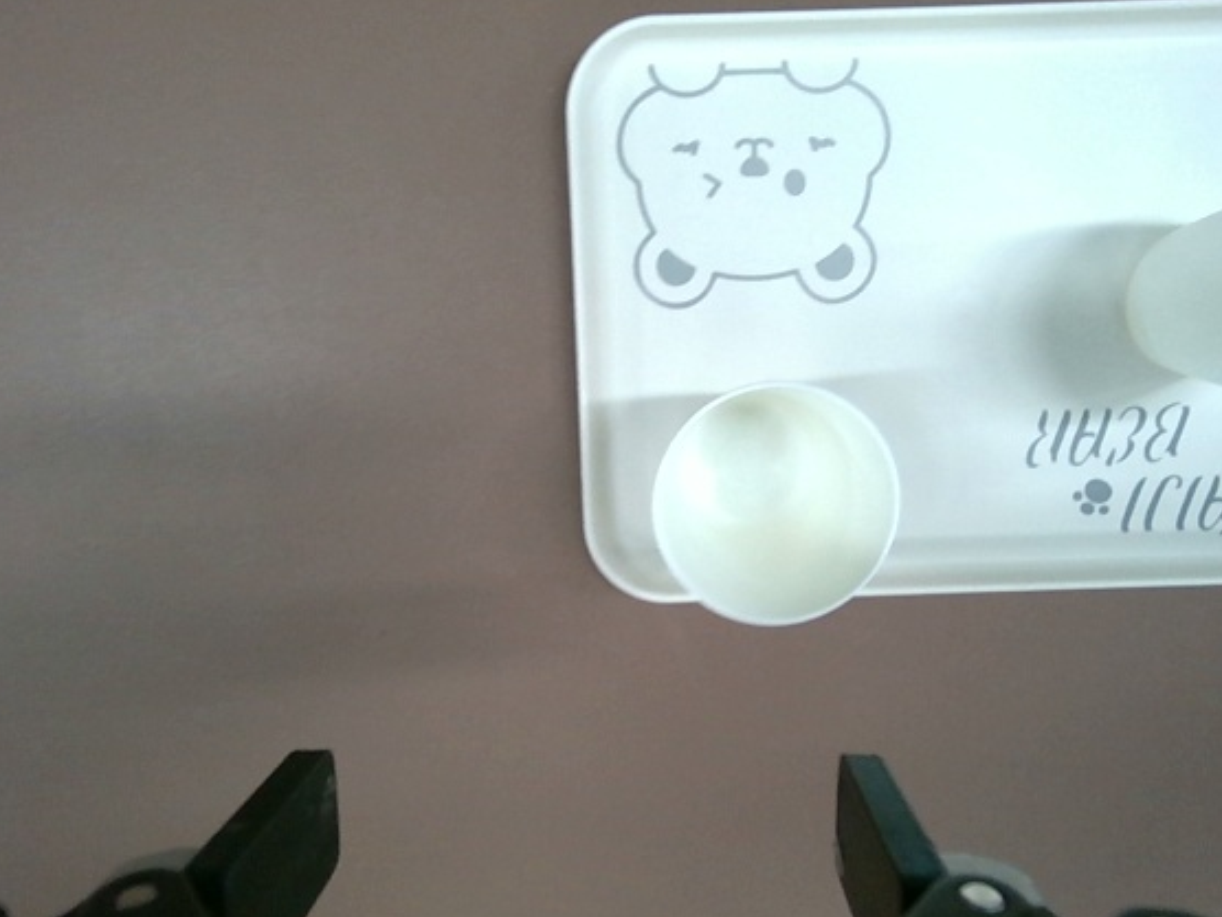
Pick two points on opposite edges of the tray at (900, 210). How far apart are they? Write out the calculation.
Actual size ≈ 22.3 cm
Edges: (949, 9), (968, 590)
Size in pixels = √((968 - 949)² + (590 - 9)²) = 581 px
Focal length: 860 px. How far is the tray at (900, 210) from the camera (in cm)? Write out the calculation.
Distance from the camera = focal length · actual size / size in pixels = 860 · 22.3 / 581 = 33.0 cm
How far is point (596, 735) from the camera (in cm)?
36.9
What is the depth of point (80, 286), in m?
0.34
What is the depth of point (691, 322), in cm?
33.6
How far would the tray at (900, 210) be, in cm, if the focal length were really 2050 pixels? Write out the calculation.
Distance from the camera = focal length · actual size / size in pixels = 2050 · 22.3 / 581 = 78.7 cm
